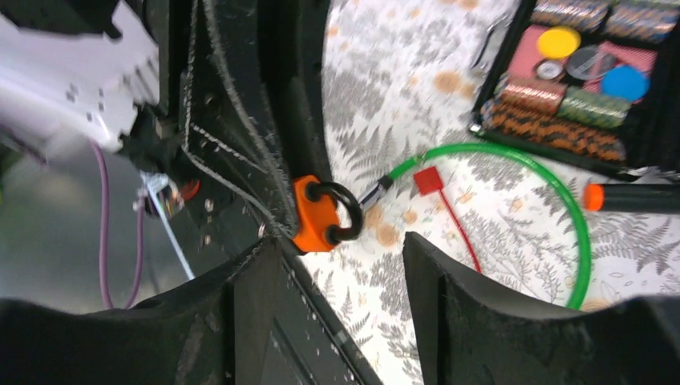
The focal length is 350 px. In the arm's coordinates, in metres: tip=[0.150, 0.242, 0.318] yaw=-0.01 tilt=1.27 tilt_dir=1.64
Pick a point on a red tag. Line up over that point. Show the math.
Red tag: at (428, 180)
Where the gripper would land: (407, 303)
Gap right in the image ~ 0.040 m
Gap up in the image ~ 0.154 m
Image right, in the arm's axes = (cos(yaw), sin(yaw)) = (cos(-0.01), sin(-0.01)) = (1.000, -0.010)
Image up, in the arm's axes = (-sin(yaw), cos(yaw)) = (0.010, 1.000)
Move = gap right * image right + gap up * image up = 0.040 * (1.000, -0.010) + 0.154 * (0.010, 1.000) = (0.042, 0.154) m
Target = tip + move = (0.150, 0.242) + (0.042, 0.154) = (0.192, 0.396) m
Distance to move = sqrt(0.042**2 + 0.154**2) = 0.160 m
Lined up to begin with (within 0.02 m)? 0.160 >= 0.02, so no
